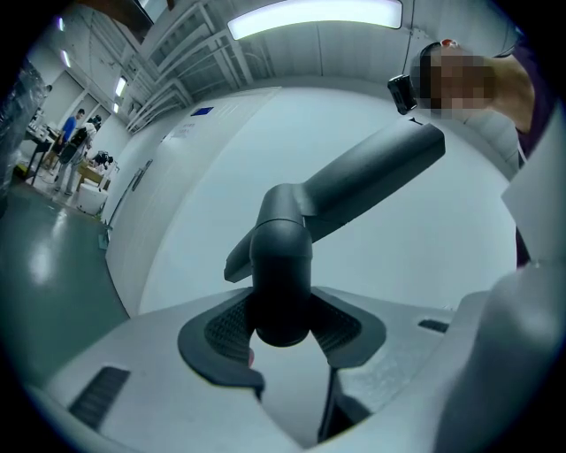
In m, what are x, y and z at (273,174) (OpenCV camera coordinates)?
(-0.039, -0.220, 0.567)

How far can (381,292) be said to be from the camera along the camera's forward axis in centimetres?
35.5

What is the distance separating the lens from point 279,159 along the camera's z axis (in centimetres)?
58.8

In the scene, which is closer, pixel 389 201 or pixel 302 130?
pixel 389 201

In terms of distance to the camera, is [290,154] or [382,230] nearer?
[382,230]

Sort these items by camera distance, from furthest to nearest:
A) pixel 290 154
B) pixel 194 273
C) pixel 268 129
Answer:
pixel 268 129
pixel 290 154
pixel 194 273

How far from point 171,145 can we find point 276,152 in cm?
110.7

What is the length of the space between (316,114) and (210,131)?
0.765m

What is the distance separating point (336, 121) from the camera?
61.6cm

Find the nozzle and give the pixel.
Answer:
[354, 181]

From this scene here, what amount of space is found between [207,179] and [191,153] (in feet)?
1.213

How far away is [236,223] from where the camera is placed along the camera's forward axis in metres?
0.529

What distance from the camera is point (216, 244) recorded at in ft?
1.700

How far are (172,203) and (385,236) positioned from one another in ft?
3.471

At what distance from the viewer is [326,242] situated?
435 mm

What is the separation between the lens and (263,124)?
70.8cm

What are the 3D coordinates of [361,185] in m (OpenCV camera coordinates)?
(0.059, -0.030, 0.090)

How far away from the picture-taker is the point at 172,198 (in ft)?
2.177
